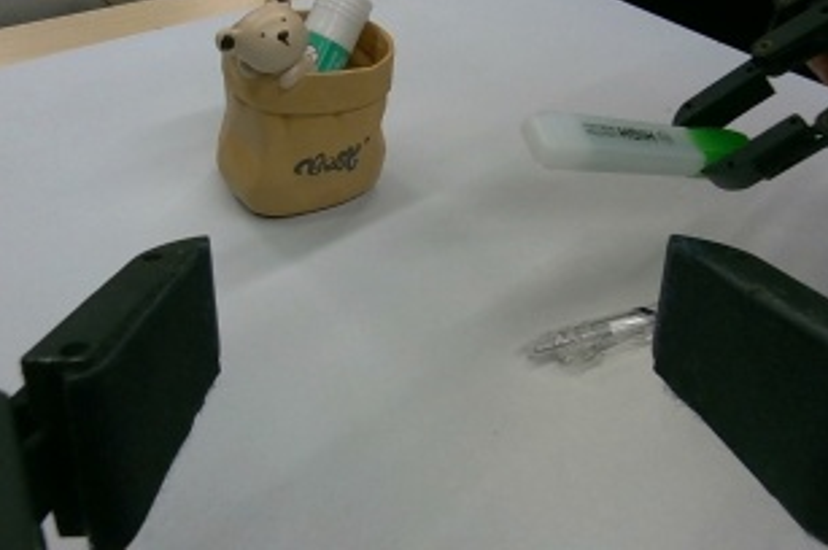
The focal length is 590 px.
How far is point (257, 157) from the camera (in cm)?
26.4
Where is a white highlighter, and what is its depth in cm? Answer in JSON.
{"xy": [575, 141], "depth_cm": 22.2}
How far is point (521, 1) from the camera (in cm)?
54.2
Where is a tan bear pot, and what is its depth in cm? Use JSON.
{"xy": [300, 149], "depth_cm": 26.1}
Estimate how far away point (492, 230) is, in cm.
30.0
